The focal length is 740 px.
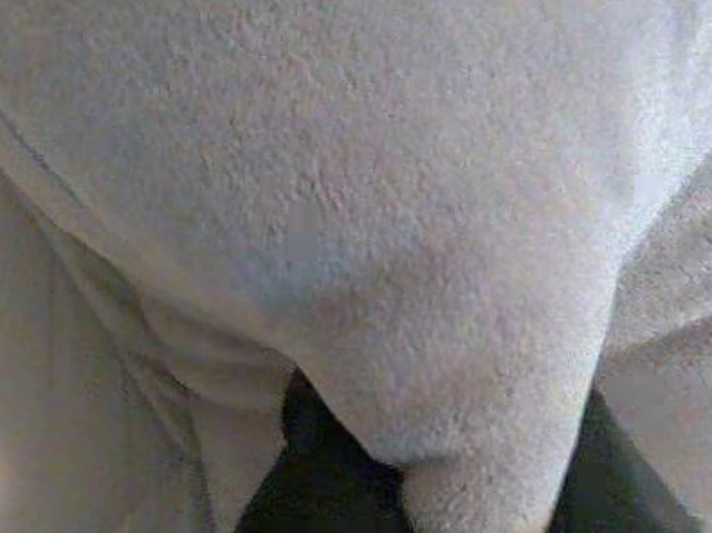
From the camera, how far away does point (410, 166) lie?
0.058 m

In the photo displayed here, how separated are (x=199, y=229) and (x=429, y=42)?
0.93 inches

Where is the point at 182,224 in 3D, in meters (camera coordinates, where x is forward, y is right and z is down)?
(0.061, -0.014, -0.003)

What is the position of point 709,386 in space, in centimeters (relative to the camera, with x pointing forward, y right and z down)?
(10.2, 5.0, 1.7)

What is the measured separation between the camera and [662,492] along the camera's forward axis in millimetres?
60

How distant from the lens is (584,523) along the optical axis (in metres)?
0.059

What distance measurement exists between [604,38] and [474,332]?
0.095 feet

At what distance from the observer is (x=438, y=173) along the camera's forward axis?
0.190 ft

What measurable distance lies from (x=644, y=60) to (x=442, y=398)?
3.7 centimetres

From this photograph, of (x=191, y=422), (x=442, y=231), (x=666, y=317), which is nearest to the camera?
(x=442, y=231)

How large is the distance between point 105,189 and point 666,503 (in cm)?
5.4

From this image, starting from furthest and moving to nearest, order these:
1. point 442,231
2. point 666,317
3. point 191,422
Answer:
point 191,422 → point 666,317 → point 442,231

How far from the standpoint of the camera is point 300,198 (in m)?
0.058

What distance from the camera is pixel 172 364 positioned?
0.411 feet

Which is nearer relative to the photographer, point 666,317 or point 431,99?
point 431,99

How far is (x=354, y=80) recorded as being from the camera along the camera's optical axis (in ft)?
0.190

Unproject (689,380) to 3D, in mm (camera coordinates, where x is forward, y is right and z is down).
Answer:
(101, 47, 16)

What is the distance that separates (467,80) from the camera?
59mm

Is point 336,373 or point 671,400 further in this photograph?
point 671,400

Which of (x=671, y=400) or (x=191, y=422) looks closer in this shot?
(x=671, y=400)

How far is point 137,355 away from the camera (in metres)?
0.131

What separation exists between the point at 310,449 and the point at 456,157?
2.8 cm
